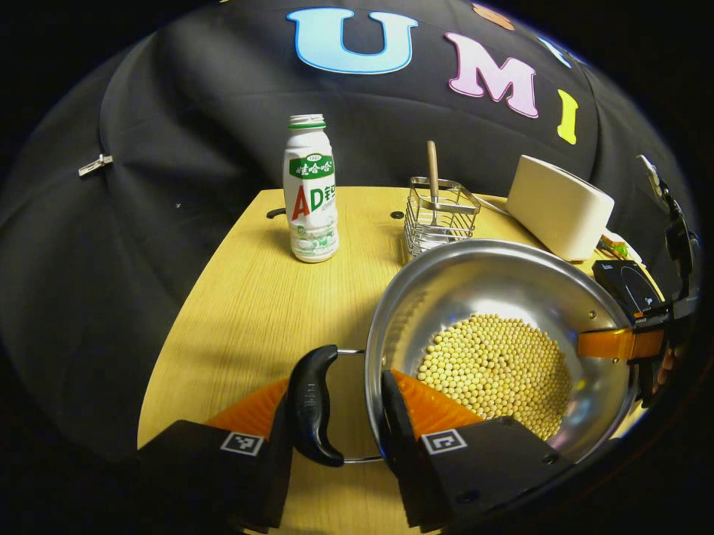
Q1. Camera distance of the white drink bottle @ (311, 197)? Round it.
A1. Around 9 inches

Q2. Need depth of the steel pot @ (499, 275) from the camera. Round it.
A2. Around 9 inches

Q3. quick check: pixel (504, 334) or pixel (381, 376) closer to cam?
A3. Pixel (381, 376)

